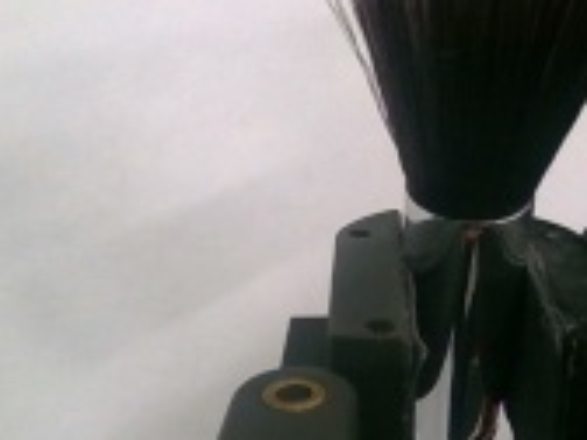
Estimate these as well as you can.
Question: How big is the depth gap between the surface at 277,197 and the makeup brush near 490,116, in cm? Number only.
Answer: 17.7

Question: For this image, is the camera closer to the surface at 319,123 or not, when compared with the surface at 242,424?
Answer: No

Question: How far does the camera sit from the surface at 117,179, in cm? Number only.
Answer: 22.3

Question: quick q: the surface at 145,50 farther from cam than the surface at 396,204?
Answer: No

